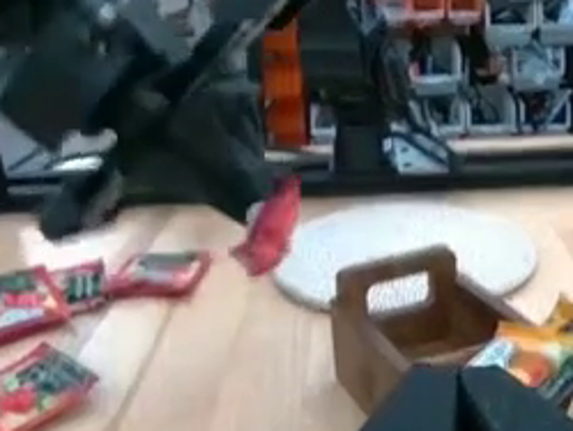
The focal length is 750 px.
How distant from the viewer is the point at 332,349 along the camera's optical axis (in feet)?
1.349

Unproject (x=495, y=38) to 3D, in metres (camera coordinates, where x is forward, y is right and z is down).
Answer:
(2.198, 0.628, -0.527)

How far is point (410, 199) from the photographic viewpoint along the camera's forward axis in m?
0.693

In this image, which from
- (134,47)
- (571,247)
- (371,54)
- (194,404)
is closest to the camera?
(134,47)

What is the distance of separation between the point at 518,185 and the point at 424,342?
1.059 feet

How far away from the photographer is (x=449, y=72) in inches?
90.85

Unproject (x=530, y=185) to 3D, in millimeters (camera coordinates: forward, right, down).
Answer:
(702, 236, -29)

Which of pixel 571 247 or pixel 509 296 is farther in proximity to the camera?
pixel 571 247

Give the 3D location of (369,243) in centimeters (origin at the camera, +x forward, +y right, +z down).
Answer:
(58.7, 6.7, 2.2)

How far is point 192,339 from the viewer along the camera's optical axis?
1.562 ft

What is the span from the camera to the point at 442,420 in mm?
80

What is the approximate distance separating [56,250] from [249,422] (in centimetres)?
31.6

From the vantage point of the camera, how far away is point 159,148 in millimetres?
366

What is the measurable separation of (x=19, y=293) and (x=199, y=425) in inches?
7.91

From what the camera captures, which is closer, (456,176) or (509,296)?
(509,296)

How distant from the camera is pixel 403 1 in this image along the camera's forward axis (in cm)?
222.5

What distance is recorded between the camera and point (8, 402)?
40.8 cm

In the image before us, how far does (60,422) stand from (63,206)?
11.4 centimetres

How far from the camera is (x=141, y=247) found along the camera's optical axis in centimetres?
62.8

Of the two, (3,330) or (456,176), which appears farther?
(456,176)

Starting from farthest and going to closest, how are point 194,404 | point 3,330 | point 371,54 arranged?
point 371,54 > point 3,330 > point 194,404

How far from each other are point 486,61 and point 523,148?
1.609m

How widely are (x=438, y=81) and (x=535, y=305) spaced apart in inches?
74.68
